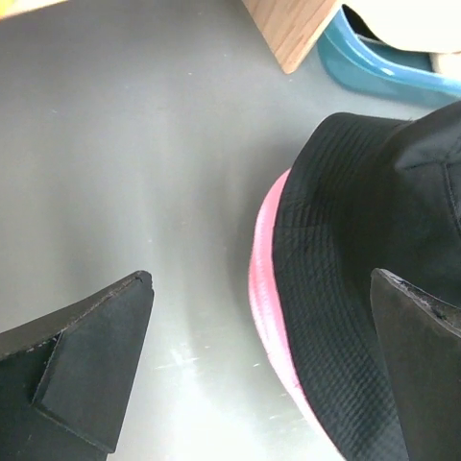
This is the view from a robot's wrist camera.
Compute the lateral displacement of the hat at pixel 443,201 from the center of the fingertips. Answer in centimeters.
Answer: right 7.8
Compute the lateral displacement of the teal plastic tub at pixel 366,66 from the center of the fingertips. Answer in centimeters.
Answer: right 10.0
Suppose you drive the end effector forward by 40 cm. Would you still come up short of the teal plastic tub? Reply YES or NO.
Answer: NO
